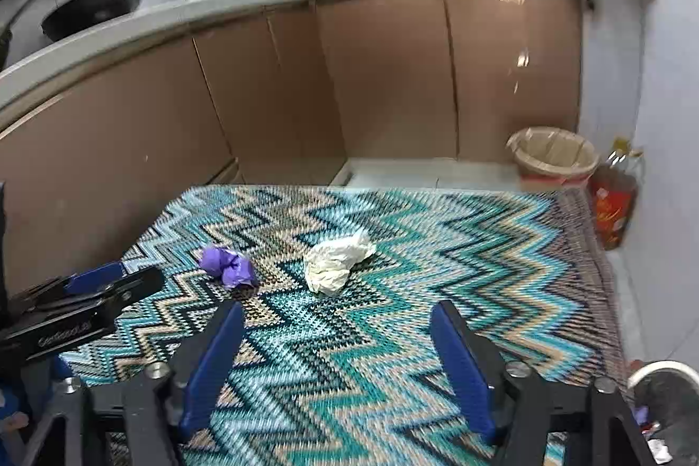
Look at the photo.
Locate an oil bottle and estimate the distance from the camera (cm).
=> (616, 202), 67.2 cm
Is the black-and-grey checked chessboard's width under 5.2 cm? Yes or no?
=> not in the image
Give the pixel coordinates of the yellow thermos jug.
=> not visible
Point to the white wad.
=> (338, 260)
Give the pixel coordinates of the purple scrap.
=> (229, 268)
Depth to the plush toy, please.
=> not in frame
